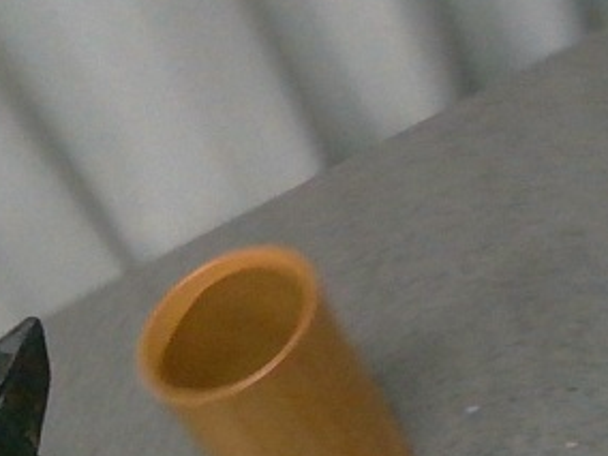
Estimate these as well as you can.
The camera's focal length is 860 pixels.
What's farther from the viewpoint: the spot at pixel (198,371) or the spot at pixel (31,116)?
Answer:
spot at pixel (31,116)
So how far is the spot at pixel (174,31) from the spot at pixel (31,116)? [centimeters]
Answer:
11.7
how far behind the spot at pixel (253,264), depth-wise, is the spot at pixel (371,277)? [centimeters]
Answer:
15.6
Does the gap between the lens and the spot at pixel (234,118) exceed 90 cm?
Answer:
No
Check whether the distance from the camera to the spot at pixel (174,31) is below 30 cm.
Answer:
No
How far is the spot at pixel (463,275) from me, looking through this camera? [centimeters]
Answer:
50.7
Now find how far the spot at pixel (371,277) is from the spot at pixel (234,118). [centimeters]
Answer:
15.9
